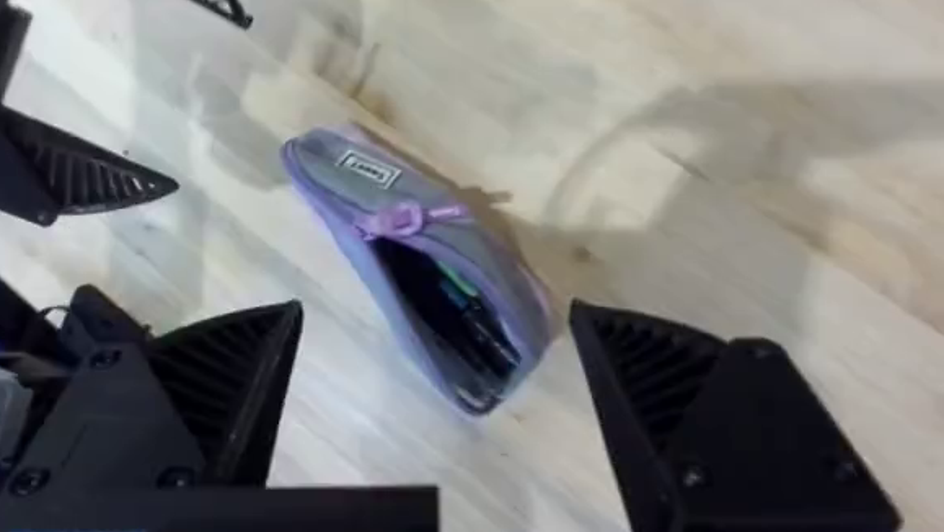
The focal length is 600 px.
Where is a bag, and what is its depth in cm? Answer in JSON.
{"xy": [359, 191], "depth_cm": 35.6}
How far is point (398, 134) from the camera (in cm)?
43.1
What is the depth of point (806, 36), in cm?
33.6
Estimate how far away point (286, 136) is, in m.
0.46
